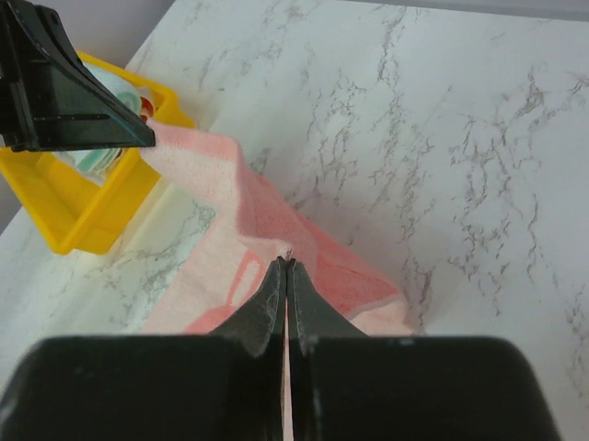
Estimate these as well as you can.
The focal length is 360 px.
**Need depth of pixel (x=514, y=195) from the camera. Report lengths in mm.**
279

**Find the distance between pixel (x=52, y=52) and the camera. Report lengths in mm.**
248

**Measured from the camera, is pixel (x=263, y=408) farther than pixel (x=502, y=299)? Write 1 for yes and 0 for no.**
0

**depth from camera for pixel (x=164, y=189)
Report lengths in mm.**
478

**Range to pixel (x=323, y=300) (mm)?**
102

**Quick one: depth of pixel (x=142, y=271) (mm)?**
438

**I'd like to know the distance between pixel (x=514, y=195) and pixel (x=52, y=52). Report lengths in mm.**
356

